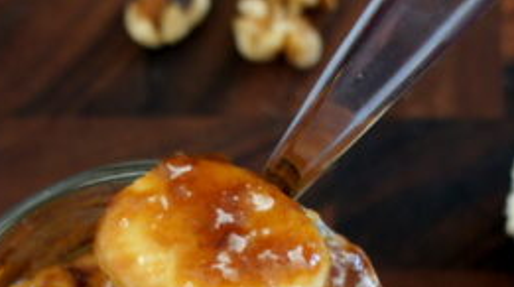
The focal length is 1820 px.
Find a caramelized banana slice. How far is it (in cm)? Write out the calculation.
Position in the image: (211, 246)
Endpoints: (101, 221), (327, 272)
Size in pixels = sqrt((327 - 101)**2 + (272 - 221)**2) = 232 px
True size ~ 3.7 cm
Distance = focal length * true size / size in pixels = 1820 * 3.7 / 232 = 29.0 cm
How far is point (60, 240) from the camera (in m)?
0.349
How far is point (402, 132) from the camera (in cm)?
40.4
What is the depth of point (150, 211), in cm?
29.5
